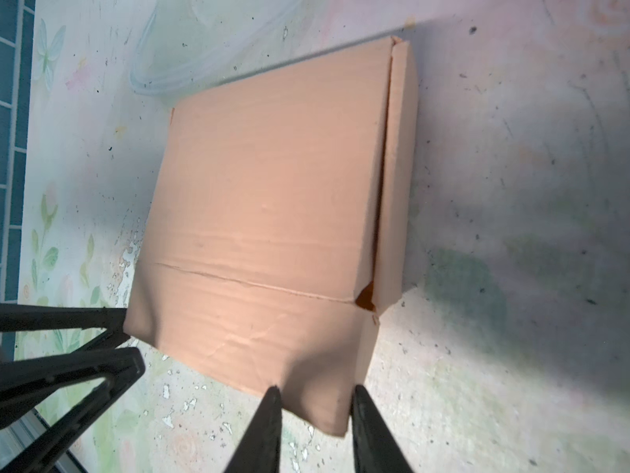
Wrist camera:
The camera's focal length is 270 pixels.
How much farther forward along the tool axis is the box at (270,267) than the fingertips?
1.4 in
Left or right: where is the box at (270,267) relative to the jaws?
Left
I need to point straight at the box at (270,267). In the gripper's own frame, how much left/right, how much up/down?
Left 0.6 in and up 1.2 in
